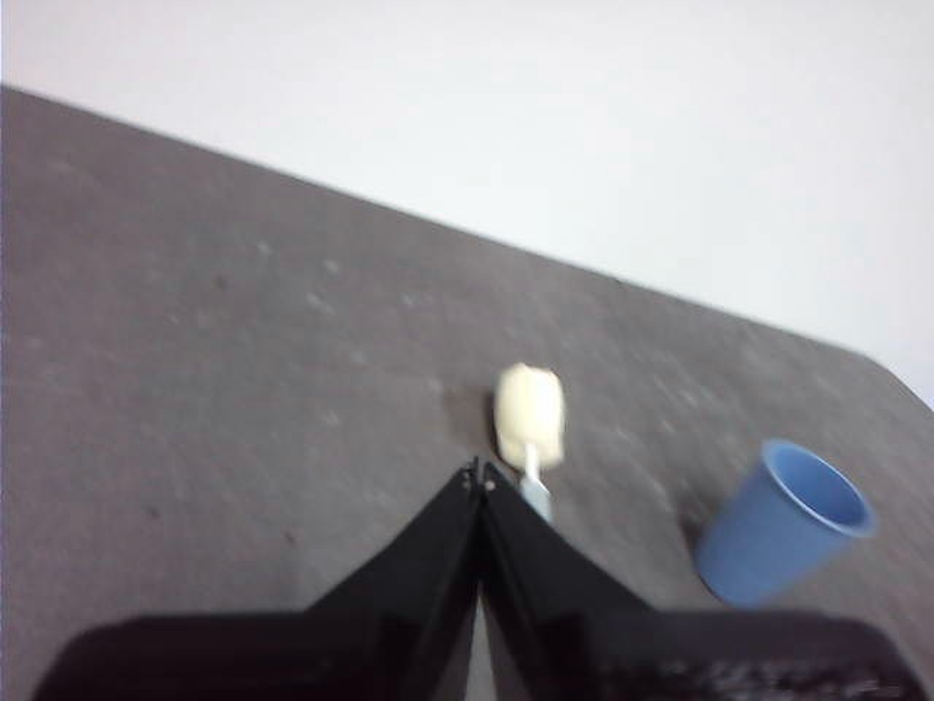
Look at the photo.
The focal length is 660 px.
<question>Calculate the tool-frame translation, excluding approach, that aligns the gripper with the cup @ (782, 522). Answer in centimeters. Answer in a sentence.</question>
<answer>The in-plane displacement from the gripper axis to the cup @ (782, 522) amounts to 20.1 cm to the right and 19.0 cm down.</answer>
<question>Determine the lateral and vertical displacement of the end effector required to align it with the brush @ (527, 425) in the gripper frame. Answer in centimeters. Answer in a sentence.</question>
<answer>The sideways and vertical offset from the gripper's axis to the brush @ (527, 425) is 3.6 cm to the right and 15.2 cm down.</answer>
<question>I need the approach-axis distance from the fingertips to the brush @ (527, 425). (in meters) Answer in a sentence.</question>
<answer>Only counting the approach direction, the brush @ (527, 425) is forward of the fingertip plane by 0.335 m.</answer>
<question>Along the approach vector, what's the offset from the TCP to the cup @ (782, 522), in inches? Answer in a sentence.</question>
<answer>The gripper's remaining advance to be level with the cup @ (782, 522) is 10.6 in.</answer>
